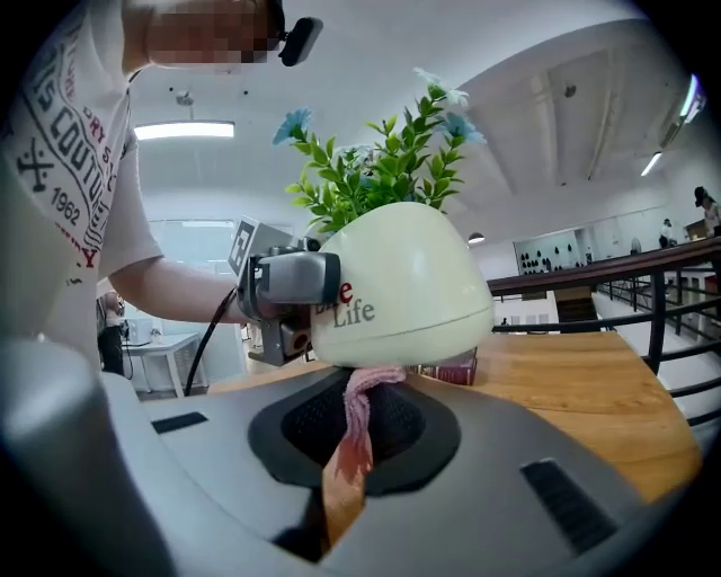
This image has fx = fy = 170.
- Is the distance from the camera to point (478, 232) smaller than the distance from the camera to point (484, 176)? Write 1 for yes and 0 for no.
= 0
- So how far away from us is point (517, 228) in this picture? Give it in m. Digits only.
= 3.89
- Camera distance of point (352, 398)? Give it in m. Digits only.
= 0.09
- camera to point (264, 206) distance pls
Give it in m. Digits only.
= 2.38
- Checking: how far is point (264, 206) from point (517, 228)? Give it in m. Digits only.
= 6.38
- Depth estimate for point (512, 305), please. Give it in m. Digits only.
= 4.16
